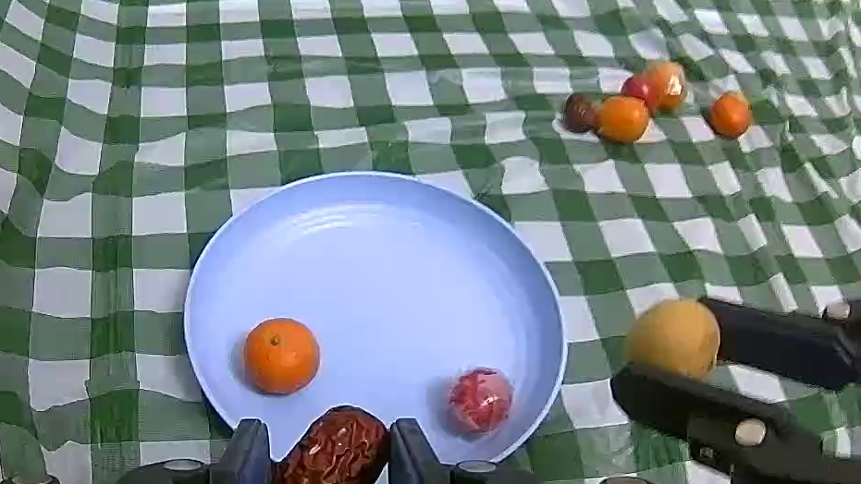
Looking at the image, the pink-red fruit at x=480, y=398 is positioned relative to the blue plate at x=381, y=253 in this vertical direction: down.
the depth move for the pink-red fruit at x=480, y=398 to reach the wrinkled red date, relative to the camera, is closer
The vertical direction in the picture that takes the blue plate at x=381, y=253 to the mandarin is down.
